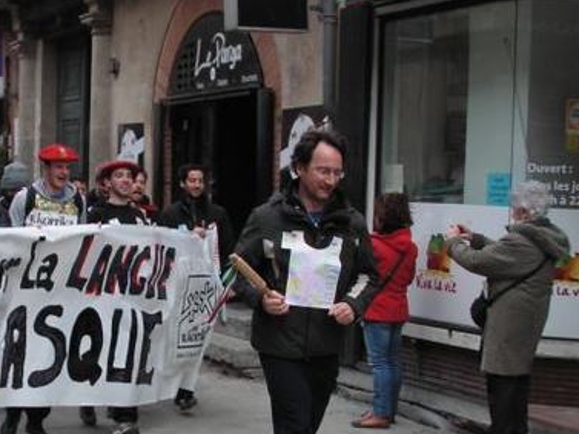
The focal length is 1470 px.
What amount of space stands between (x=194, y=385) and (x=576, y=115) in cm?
345

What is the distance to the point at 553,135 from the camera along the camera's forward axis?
440 inches

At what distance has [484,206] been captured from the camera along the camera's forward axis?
1156cm

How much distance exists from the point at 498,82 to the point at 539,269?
264 cm

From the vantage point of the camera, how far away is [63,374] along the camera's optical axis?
9801 mm

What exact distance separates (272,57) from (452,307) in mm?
4452

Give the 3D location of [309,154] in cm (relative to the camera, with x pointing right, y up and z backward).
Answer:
(9, 30, -710)

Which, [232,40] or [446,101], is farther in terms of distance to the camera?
[232,40]

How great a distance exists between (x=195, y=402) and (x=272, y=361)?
4513 millimetres

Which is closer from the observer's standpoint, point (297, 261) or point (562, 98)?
point (297, 261)

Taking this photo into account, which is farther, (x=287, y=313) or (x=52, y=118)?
(x=52, y=118)

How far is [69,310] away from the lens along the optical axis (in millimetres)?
9841

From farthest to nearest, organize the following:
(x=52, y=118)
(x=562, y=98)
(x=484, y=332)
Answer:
(x=52, y=118), (x=562, y=98), (x=484, y=332)

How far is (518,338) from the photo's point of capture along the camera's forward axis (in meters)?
9.37

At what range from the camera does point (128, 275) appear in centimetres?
1013

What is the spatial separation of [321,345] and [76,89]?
16.3 meters

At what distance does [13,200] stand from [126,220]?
83cm

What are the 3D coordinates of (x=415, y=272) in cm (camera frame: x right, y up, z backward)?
(97, -43, -1153)

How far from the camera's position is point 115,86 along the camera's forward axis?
20.2m

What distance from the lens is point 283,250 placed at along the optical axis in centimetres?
713

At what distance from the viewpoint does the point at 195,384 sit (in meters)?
11.4

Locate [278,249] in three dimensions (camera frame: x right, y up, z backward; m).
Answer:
(-0.05, -0.16, -7.12)

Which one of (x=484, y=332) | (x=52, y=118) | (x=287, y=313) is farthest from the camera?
(x=52, y=118)
